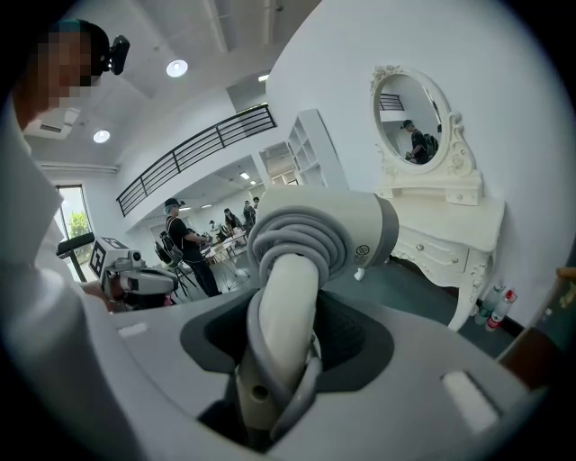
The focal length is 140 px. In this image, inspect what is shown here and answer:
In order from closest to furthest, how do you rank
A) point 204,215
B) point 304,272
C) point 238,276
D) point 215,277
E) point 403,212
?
1. point 304,272
2. point 403,212
3. point 238,276
4. point 215,277
5. point 204,215

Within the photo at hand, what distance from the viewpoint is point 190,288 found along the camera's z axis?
2.747 metres

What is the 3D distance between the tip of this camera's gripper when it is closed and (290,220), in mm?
60

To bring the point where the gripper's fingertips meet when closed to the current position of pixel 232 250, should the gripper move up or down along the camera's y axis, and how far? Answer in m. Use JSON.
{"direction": "down", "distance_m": 0.691}

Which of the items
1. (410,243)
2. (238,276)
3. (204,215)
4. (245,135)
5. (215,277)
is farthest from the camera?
(204,215)

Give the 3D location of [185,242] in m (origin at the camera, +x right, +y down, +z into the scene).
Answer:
(-1.506, 0.222, 1.723)

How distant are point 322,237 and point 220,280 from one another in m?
3.142

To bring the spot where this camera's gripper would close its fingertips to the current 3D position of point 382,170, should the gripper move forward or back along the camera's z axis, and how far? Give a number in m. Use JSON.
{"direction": "forward", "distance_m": 0.808}

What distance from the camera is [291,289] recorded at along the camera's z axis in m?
0.077

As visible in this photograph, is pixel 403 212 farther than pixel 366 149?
No

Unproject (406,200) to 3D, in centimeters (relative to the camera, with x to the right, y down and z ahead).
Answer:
(76.4, -17.7, 71.0)

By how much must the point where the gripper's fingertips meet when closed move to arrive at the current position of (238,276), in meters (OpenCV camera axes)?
(-0.979, 0.916, 2.394)

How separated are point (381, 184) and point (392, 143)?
0.391 meters

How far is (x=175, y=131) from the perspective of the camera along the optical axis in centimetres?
297.6

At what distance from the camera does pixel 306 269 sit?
0.285 feet

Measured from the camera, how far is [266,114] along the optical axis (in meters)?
3.319

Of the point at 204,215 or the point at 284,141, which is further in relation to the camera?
the point at 204,215

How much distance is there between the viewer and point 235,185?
5.115 m

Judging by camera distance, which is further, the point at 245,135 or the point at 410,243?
the point at 245,135

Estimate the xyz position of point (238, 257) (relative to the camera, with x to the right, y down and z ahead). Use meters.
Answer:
(-1.419, 0.833, 3.672)

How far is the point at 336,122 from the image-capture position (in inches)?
46.84

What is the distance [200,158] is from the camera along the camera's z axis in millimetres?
3283

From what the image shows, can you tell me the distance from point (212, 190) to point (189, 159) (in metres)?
1.788

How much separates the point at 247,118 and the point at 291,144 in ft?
8.024

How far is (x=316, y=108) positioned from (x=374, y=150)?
101.3cm

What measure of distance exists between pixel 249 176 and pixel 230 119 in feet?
7.415

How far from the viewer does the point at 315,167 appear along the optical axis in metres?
2.189
